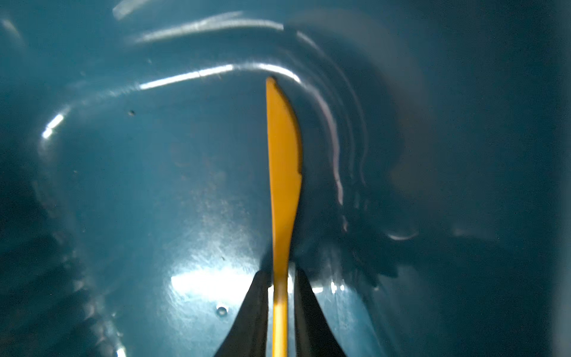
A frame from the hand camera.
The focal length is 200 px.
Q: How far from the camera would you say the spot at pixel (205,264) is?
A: 3.9 in
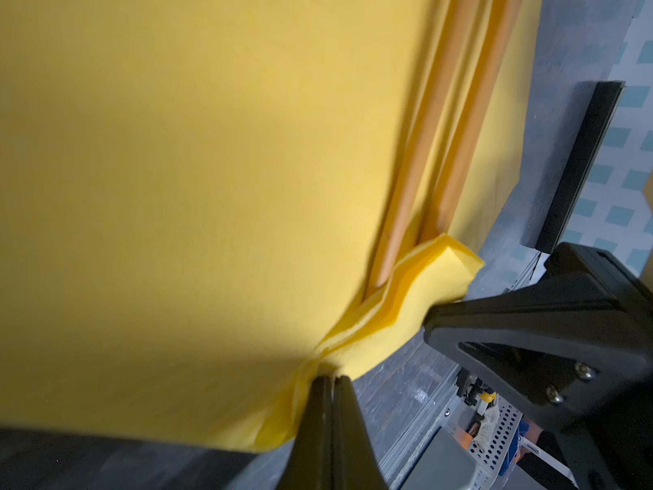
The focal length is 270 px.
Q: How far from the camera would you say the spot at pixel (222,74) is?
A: 1.6 in
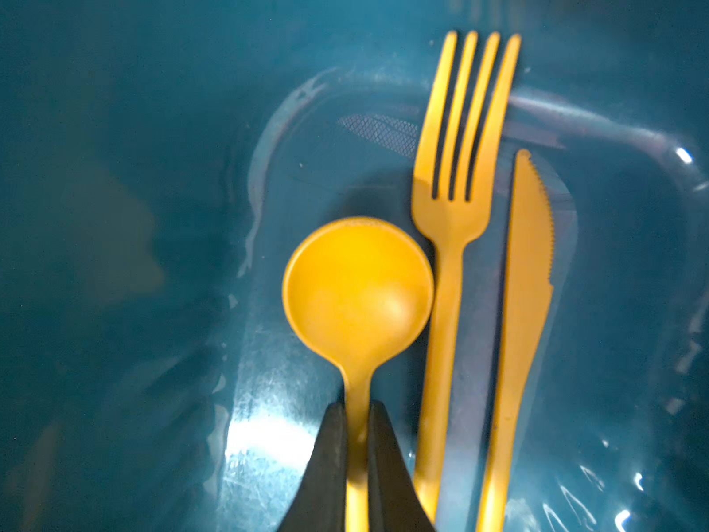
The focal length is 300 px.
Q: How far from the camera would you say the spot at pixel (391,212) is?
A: 3.5 in
